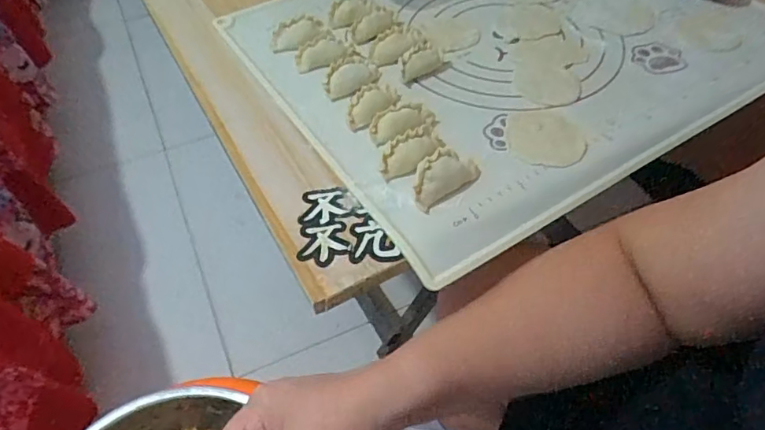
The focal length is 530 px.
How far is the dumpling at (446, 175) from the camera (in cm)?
40.7
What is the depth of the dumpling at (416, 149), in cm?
42.5
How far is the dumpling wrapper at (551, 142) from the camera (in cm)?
45.0
